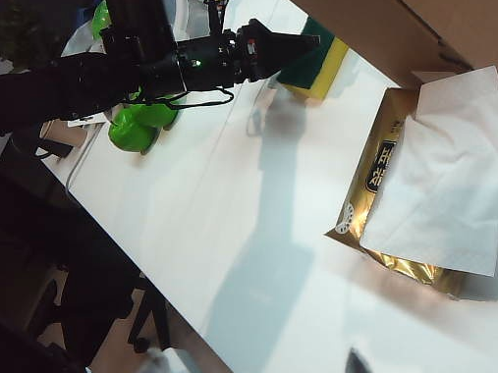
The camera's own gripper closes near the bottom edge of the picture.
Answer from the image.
(1) Quick one: gripper-relative move to the box at (424, 10), all three components, in cm?
Solution: right by 7.4 cm, up by 3.2 cm, forward by 20.8 cm
(2) Where does the sponge at (308, 77) sit laterally compared with the fingertips, in cm?
Solution: right by 0.7 cm
(3) What is the remaining forward travel for the fingers to reach the sponge at (308, 77), in cm?
Solution: 43.6 cm
